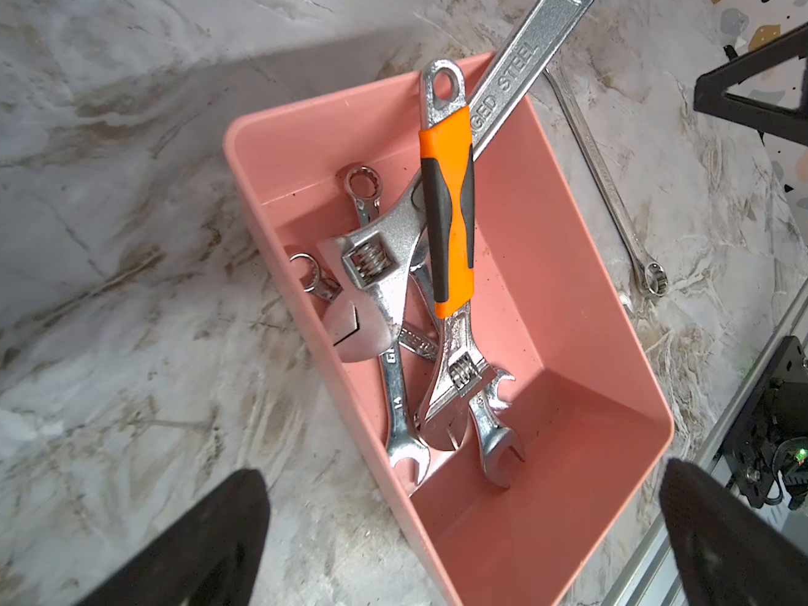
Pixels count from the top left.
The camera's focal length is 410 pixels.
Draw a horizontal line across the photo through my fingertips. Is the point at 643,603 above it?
no

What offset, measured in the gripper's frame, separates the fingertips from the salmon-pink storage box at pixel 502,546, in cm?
right: 2.0 centimetres; down: 14.7 centimetres; forward: 7.0 centimetres

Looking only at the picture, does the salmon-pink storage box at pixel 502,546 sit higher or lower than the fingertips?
lower

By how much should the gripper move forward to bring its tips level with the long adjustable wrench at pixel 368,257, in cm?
13.1 centimetres

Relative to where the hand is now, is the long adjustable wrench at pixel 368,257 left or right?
left

